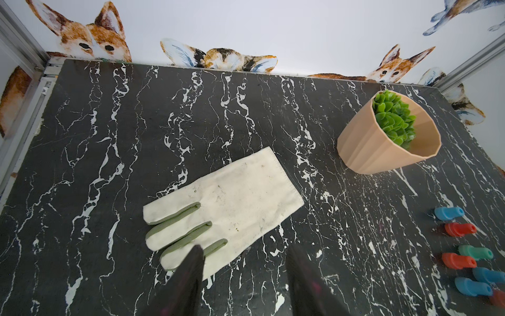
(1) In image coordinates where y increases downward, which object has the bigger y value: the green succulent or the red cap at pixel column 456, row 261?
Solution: the red cap
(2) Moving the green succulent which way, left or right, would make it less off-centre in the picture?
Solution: left
